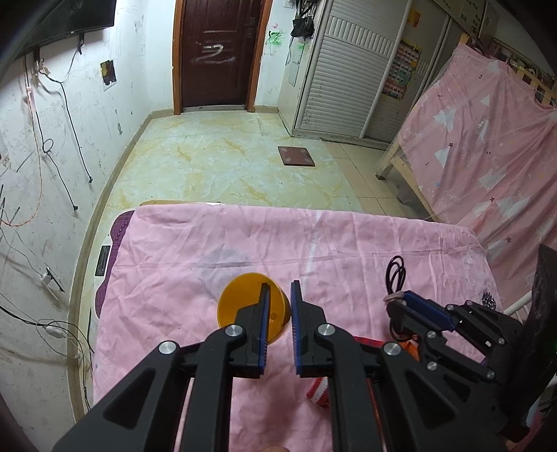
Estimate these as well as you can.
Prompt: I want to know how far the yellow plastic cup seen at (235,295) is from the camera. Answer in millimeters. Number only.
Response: 121

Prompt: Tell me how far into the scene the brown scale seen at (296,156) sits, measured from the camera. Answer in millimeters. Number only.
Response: 1653

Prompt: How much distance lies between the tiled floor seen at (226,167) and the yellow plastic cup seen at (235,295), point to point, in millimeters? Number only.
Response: 1466

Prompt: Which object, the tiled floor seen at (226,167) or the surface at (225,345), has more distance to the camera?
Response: tiled floor seen at (226,167)

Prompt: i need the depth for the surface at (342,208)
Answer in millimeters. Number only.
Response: 1389

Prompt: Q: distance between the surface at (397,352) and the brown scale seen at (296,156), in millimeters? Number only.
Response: 1740

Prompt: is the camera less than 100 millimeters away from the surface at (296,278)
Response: no

